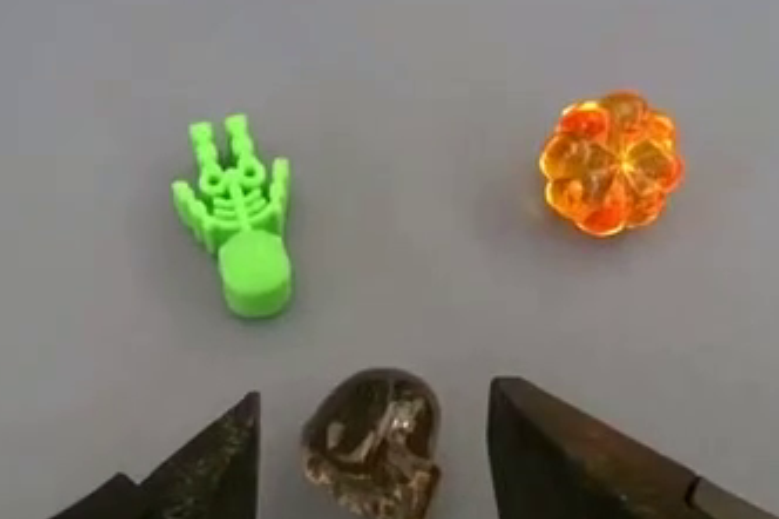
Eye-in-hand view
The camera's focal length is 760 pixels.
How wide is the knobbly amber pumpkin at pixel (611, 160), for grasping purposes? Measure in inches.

About 1 inch

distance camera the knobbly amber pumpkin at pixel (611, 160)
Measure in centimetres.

About 12 centimetres

